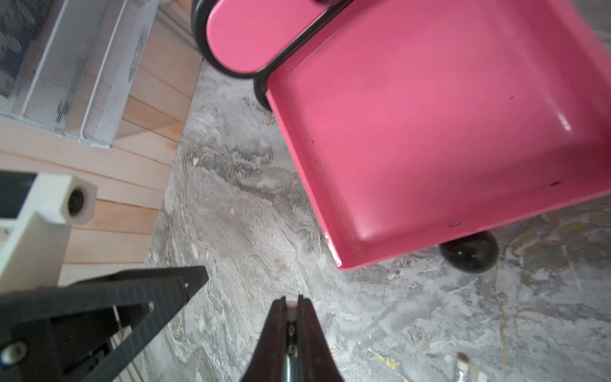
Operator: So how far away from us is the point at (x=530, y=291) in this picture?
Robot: 14.9 cm
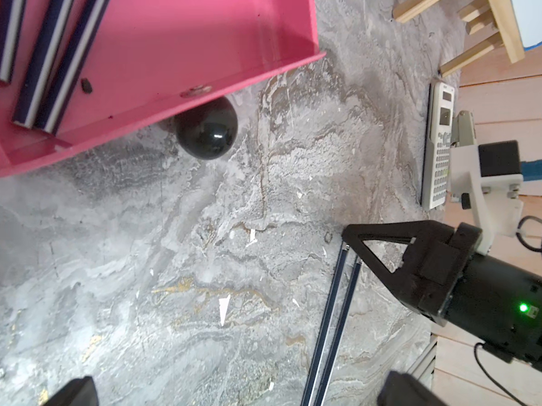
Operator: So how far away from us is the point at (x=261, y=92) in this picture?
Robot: 20.6 cm
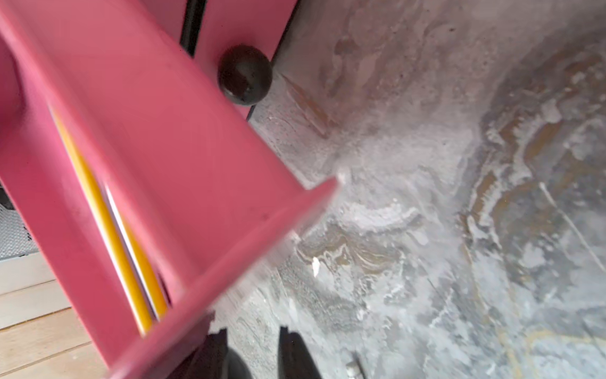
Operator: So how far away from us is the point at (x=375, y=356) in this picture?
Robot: 20.5 cm
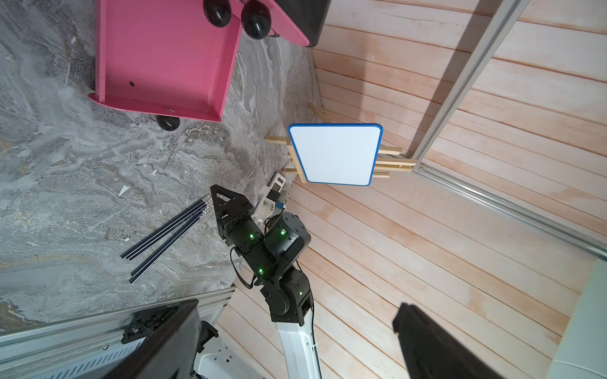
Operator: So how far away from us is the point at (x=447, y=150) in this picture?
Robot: 63.8 cm
